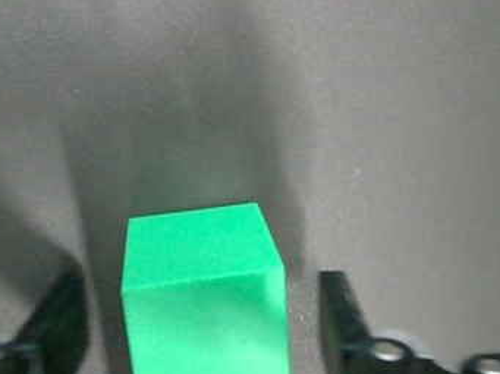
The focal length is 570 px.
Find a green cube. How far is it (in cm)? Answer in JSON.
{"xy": [203, 291], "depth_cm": 12.3}
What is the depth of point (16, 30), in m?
0.14
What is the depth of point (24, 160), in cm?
14.3
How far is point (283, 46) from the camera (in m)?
0.15
